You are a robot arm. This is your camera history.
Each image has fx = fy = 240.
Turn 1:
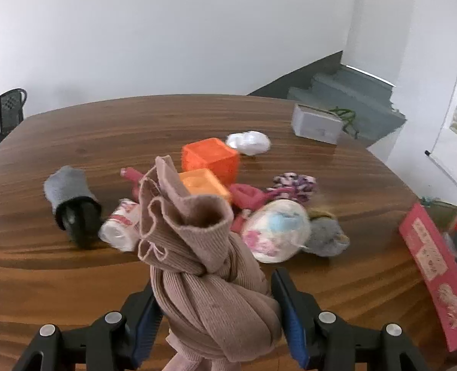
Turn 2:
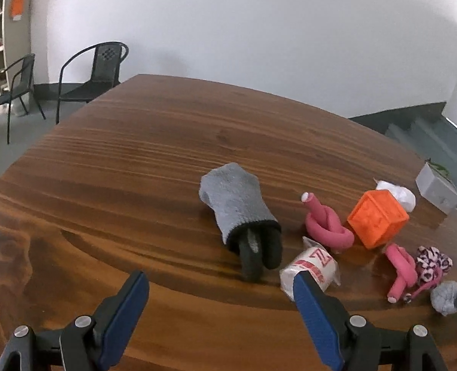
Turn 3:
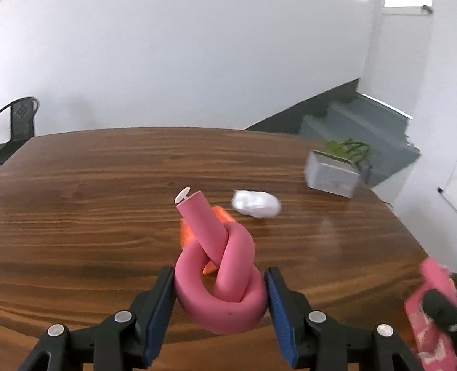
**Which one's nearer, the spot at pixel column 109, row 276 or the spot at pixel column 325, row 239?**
The spot at pixel column 109, row 276

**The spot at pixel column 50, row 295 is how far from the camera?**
0.191 m

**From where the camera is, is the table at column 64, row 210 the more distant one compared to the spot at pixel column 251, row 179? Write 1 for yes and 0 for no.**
0

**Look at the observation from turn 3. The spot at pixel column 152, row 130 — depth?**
0.639 m

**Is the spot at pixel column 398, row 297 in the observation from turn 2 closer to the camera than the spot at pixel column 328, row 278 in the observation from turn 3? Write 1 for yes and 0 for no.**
1

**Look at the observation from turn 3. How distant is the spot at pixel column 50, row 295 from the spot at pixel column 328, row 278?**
0.354 m

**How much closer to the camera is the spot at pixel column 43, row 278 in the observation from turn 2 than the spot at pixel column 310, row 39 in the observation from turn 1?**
1.500 m

